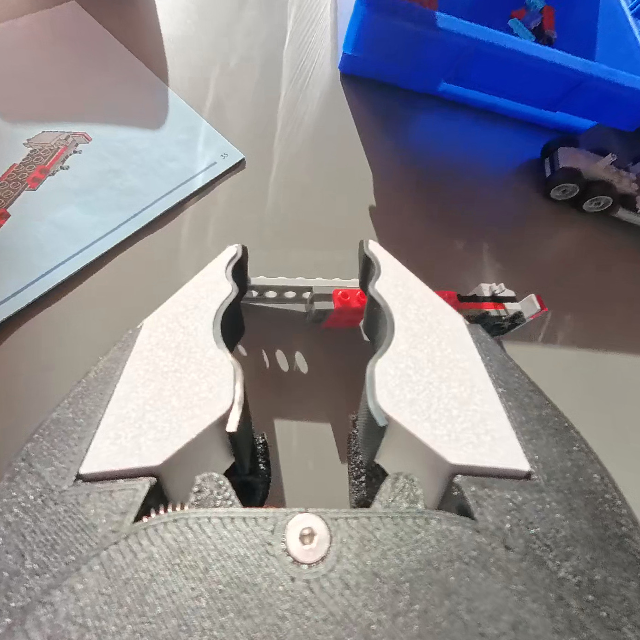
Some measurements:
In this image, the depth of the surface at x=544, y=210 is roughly 23.4 centimeters.
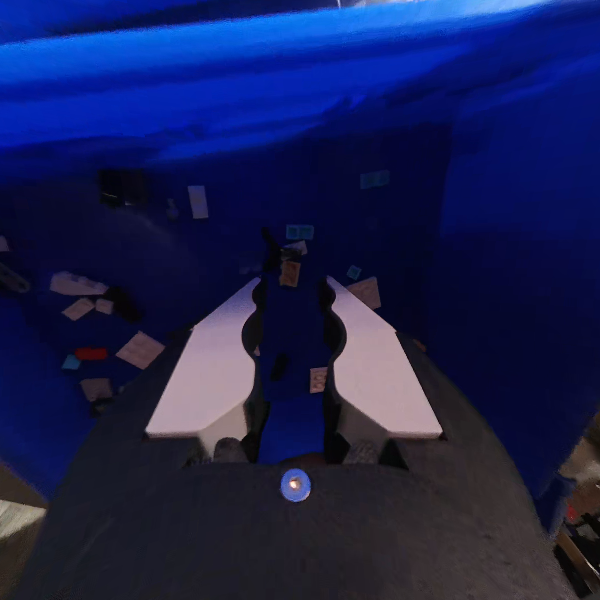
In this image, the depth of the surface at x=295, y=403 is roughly 22.2 centimeters.
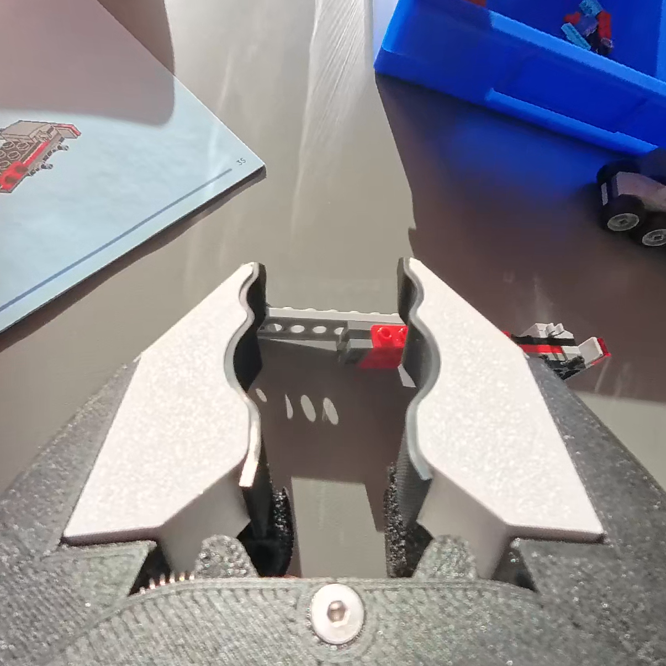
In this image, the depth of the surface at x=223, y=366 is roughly 9.2 centimeters.
